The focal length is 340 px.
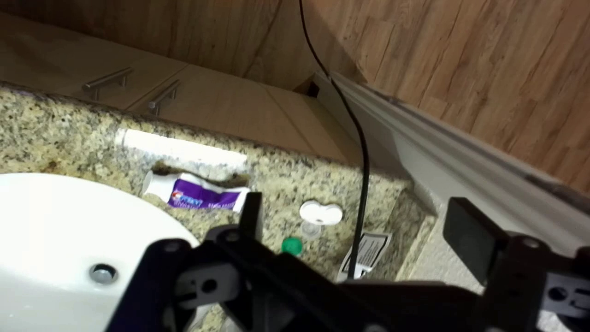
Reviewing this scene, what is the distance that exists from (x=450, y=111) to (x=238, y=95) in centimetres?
109.4

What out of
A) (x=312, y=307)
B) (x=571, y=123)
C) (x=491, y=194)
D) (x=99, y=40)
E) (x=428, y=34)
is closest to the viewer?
(x=312, y=307)

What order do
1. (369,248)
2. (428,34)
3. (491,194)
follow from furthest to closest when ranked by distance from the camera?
(428,34), (369,248), (491,194)

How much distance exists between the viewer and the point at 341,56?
1.370 m

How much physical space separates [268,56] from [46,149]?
3.251ft

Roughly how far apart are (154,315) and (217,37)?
1.313 metres

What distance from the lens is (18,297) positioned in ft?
2.188

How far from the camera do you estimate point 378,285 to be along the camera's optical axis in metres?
0.096

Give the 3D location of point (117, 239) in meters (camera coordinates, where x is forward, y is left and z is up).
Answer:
(0.606, 0.318, -0.129)

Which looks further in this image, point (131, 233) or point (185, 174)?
point (131, 233)

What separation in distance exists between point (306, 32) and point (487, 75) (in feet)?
2.723

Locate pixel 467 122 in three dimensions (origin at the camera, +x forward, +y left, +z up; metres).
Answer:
(1.561, -0.791, 0.209)

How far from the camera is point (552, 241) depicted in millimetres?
308

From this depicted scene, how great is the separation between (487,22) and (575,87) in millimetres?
568

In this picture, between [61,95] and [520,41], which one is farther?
[520,41]

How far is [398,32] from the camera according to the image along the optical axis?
4.470 feet

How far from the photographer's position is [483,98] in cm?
152.2

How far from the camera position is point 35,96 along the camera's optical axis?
16.06 inches

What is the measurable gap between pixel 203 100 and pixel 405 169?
0.398 m

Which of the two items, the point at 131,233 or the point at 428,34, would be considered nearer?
the point at 131,233

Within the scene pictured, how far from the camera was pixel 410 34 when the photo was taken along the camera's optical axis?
1370 millimetres

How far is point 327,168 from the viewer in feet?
1.568

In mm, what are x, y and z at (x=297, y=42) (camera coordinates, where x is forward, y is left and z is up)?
(1304, -9, 485)
